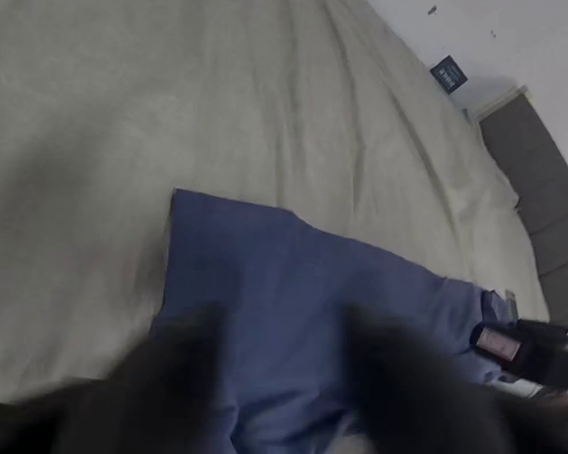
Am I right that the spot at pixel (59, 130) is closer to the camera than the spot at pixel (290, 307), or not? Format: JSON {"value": true}
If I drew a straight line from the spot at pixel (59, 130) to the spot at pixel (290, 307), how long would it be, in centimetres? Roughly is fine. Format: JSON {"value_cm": 19}
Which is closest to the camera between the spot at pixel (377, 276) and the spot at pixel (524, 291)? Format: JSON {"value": "spot at pixel (377, 276)"}
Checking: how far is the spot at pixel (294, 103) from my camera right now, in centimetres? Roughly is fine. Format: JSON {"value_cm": 33}
